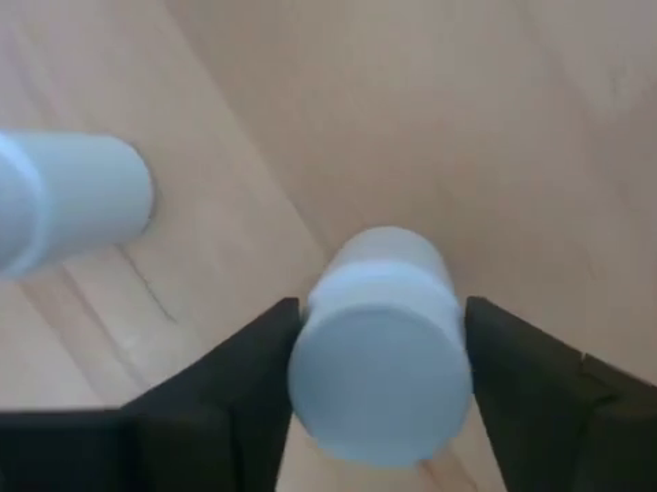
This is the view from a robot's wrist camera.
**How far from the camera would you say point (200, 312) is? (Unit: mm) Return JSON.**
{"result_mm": 179}

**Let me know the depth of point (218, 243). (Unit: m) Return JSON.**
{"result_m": 0.170}

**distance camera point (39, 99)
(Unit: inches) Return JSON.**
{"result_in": 6.7}

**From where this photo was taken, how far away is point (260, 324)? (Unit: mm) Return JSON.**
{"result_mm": 86}

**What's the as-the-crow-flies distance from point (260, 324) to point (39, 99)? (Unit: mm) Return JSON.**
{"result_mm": 147}

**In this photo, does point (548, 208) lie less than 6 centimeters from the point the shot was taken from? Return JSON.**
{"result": false}

